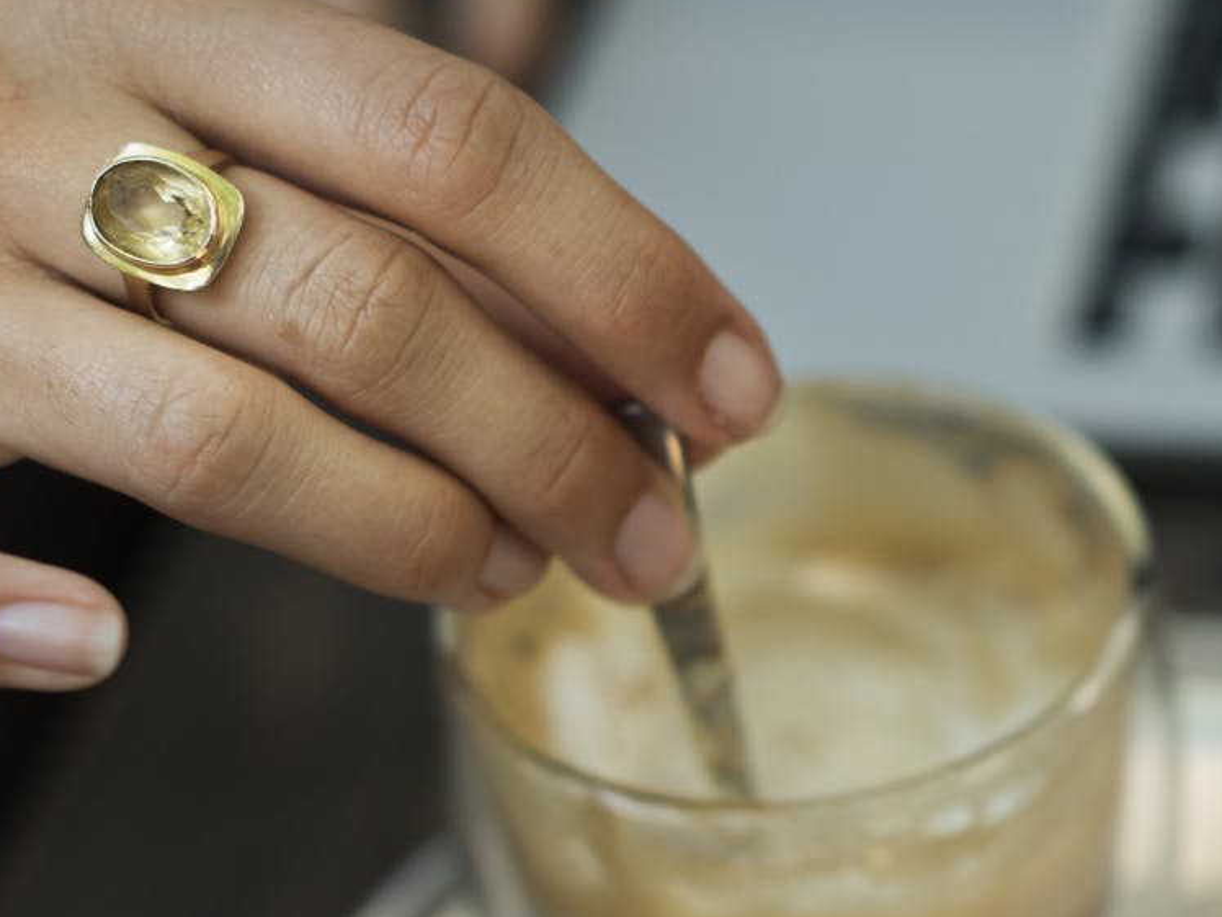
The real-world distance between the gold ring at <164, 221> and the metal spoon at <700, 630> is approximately 9 cm.
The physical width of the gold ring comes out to 2 cm.
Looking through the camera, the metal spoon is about 43 cm away.
